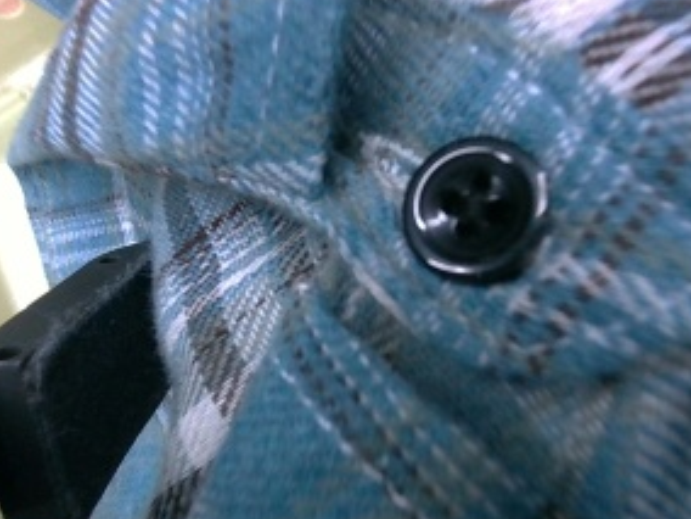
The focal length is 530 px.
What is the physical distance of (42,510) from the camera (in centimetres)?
6.6

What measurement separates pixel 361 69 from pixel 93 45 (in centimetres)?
3.9

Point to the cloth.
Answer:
(548, 369)

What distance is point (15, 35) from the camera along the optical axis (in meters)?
0.167

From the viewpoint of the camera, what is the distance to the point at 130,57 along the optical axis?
0.181 feet

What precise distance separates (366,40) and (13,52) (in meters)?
0.168

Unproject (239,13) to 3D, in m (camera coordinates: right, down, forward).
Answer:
(-0.010, -0.023, 0.050)

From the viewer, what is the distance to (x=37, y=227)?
13.3 cm

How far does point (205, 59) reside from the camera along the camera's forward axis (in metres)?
0.052

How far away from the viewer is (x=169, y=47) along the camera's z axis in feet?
0.180

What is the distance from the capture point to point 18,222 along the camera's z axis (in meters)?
0.165

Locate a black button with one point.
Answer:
[475, 208]

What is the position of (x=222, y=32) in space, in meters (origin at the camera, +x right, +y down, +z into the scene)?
(-0.012, -0.022, 0.051)

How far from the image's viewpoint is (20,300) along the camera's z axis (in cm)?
15.9
